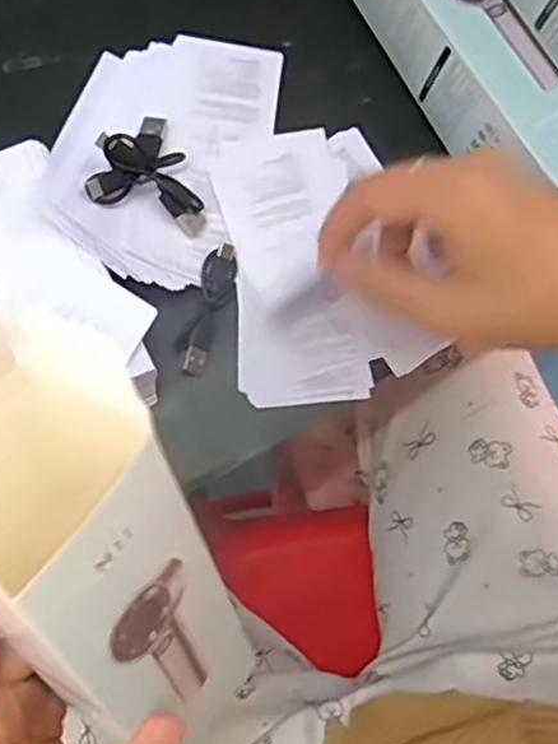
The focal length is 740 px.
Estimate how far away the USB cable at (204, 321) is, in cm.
35.6
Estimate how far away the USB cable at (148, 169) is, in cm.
35.7
